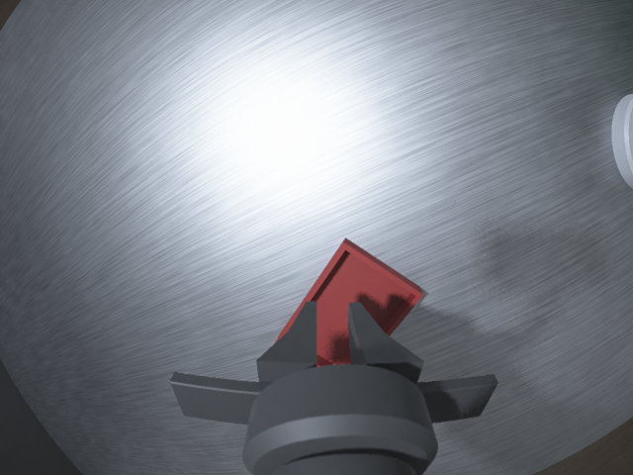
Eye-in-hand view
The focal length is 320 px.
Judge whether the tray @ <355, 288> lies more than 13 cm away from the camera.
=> Yes
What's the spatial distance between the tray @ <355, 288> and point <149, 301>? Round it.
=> That's roughly 20 cm.
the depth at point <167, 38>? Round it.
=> I'd say 21 cm.
